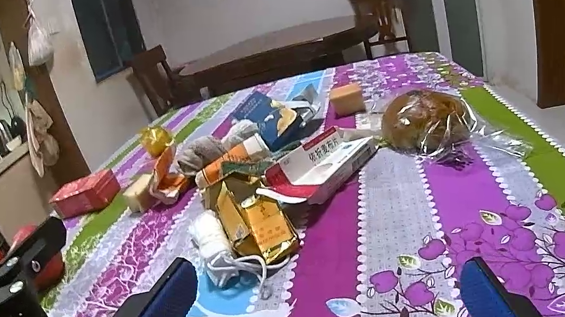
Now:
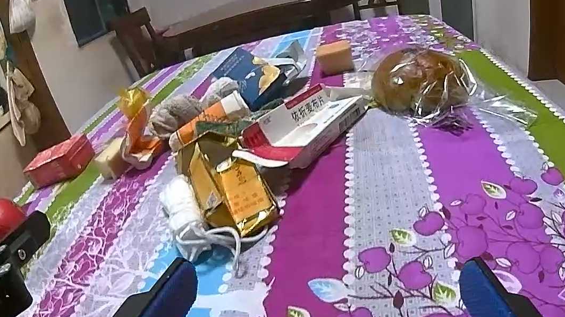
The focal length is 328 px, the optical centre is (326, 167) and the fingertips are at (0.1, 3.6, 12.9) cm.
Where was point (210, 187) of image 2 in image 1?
[238, 221]
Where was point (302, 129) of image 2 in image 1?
[318, 168]
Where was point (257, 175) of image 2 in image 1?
[279, 210]
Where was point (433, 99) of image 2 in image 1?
[437, 137]
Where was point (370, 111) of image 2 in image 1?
[380, 150]
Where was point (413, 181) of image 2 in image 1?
[418, 213]
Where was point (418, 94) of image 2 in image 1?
[423, 133]
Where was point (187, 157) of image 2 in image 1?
[214, 194]
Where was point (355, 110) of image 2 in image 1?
[366, 150]
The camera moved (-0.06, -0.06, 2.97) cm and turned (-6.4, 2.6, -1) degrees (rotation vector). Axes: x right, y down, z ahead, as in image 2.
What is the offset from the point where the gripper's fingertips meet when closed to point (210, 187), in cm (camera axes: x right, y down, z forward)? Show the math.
In image 1: (238, 221)
Lens distortion: too large to triangulate
Depth by eye ≈ 20.6 cm
Right of the camera ≈ -7.7 cm
Down from the camera ≈ 1.3 cm
Offset = (right, down, depth) − fingertips = (-7.7, 1.3, 20.6) − (0.1, 3.6, 12.9) = (-7.8, -2.3, 7.7) cm
Is that point where the fingertips would close? no
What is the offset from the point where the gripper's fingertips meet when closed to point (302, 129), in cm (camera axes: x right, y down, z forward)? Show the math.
In image 1: (318, 168)
Lens distortion: small
With the camera's turn undone = (318, 168) rotated by (6.4, -2.6, 1) degrees = (303, 131)
Disparity in y = 131 − 129 = 2 px, too small to triangulate
Depth by eye ≈ 28.2 cm
Right of the camera = (x − centre x) × depth ÷ focal length = (302 − 326) × 28.2 ÷ 328 = -2.1 cm
Down from the camera = (y − centre y) × depth ÷ focal length = (129 − 167) × 28.2 ÷ 328 = -3.3 cm
Offset = (right, down, depth) − fingertips = (-2.1, -3.3, 28.2) − (0.1, 3.6, 12.9) = (-2.2, -6.9, 15.3) cm
Is that point where the fingertips would close? no
